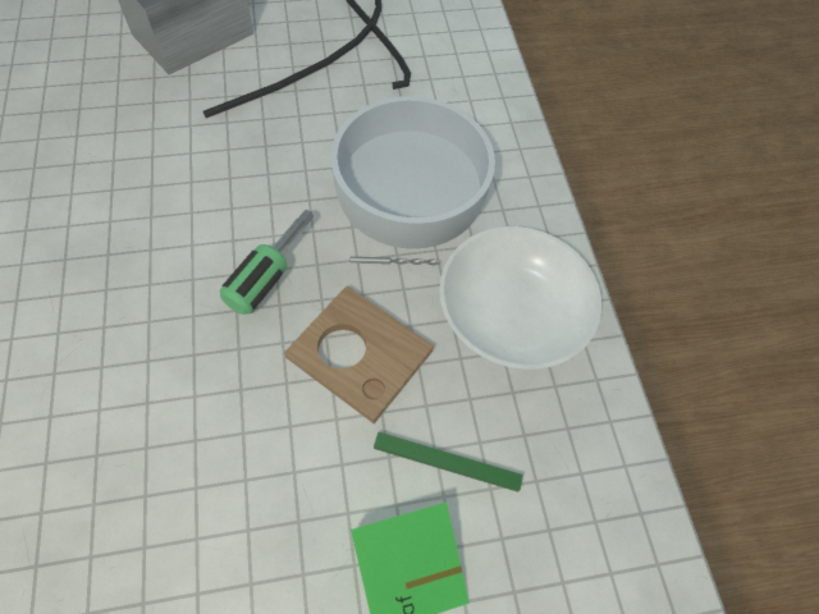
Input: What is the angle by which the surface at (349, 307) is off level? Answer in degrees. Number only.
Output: 0
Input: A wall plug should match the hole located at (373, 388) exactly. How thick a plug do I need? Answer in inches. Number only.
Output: 0.6
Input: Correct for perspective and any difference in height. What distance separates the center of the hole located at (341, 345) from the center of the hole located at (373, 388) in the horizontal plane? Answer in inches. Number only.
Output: 1.5
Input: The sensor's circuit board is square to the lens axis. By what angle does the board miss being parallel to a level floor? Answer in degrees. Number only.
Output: 28
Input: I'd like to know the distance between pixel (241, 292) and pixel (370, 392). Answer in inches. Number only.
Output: 4.3
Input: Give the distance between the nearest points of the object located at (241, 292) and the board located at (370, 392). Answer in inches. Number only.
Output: 1.4
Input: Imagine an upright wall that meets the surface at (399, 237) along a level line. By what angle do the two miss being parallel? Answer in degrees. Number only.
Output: 5
